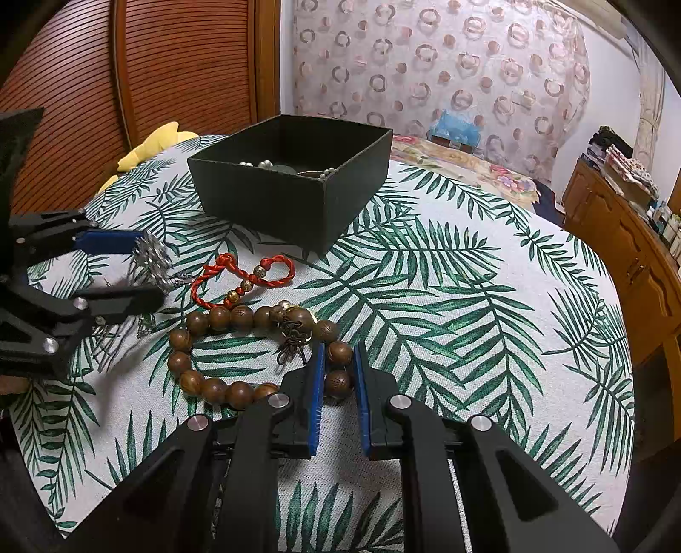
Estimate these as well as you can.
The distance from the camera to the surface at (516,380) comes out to 11.9cm.
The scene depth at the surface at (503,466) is 5.0cm.
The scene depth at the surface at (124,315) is 9.6cm.
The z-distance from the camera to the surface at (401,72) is 139.9cm.
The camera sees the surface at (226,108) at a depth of 95.2cm.
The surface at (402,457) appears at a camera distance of 6.4cm.
